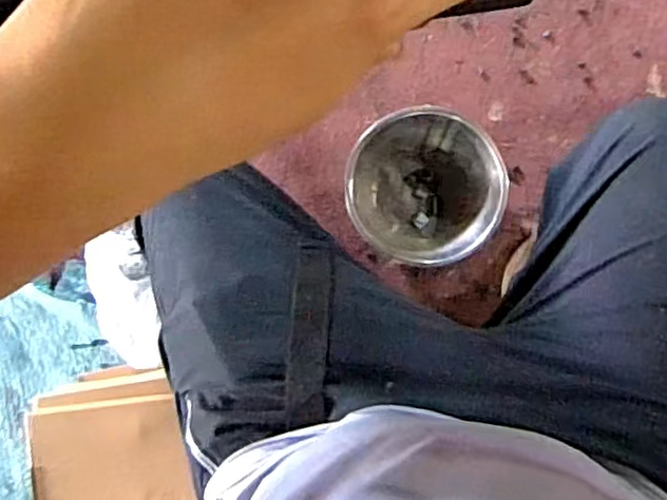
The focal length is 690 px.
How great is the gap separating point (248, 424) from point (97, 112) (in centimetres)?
43.3

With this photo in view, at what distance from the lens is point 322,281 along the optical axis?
614 millimetres

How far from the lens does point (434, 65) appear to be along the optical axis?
3.794 ft

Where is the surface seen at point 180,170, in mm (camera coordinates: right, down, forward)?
(-44, -23, 197)

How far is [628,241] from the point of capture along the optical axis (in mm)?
591

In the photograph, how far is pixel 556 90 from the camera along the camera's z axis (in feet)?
3.772

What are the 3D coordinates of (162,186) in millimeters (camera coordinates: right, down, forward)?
(-50, -19, 200)

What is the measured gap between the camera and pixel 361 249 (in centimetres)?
116.1

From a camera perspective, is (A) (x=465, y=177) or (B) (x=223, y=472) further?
(A) (x=465, y=177)

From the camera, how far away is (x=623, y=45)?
45.60 inches

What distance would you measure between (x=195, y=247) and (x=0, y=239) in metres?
0.452

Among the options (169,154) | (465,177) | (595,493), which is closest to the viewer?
(169,154)

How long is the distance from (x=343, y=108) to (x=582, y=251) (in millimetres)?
631

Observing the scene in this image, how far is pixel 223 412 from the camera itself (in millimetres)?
567

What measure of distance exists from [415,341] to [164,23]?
1.488 ft

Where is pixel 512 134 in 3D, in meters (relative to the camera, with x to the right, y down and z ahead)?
(0.295, -0.191, 1.136)

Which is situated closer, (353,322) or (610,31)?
(353,322)

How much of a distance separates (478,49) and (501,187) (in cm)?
25.2

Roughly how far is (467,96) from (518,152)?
0.127 meters

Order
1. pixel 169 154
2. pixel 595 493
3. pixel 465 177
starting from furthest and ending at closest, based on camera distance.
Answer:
pixel 465 177
pixel 595 493
pixel 169 154

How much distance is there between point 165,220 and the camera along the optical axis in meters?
0.679

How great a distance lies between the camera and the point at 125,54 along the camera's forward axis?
17.3 centimetres
